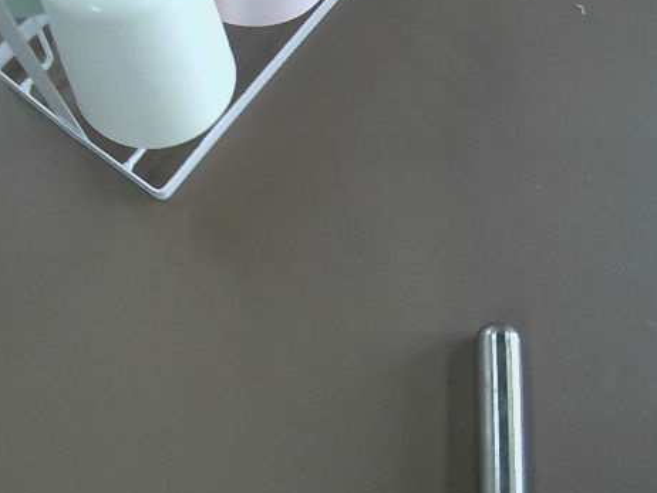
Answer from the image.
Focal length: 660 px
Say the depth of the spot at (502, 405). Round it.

About 14 in from the camera.

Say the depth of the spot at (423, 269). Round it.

About 15 in from the camera.

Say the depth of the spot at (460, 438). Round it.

About 14 in from the camera.

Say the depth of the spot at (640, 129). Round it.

About 17 in from the camera.

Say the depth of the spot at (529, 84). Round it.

About 17 in from the camera.

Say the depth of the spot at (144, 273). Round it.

About 14 in from the camera.

